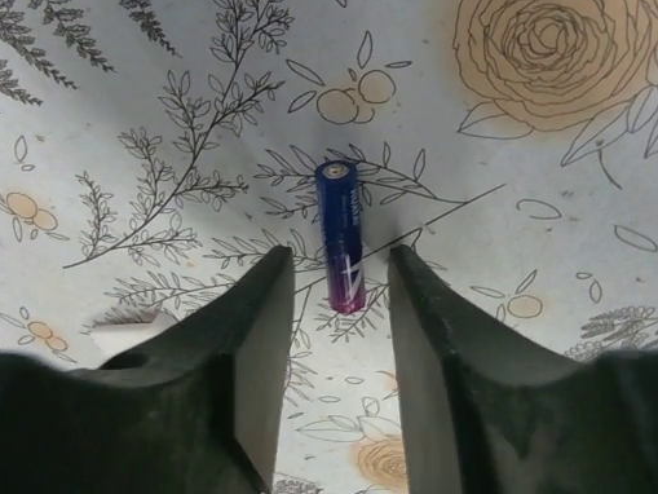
How far the fingers are from the purple battery in meters?
0.009
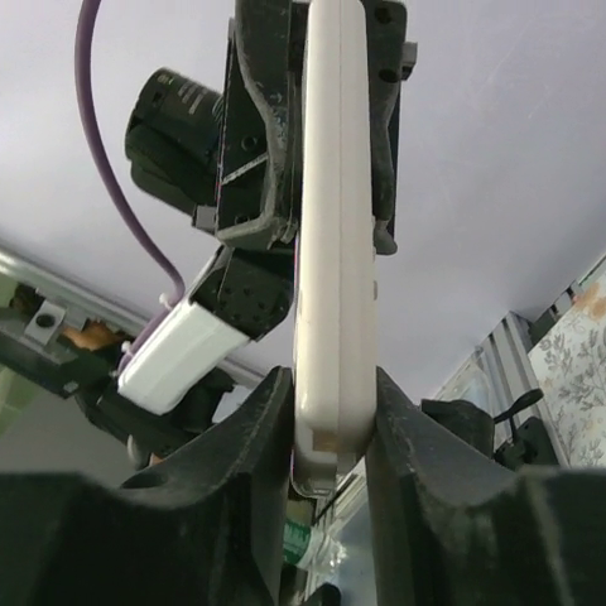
How far the fingers are from the remote in meters?
0.042
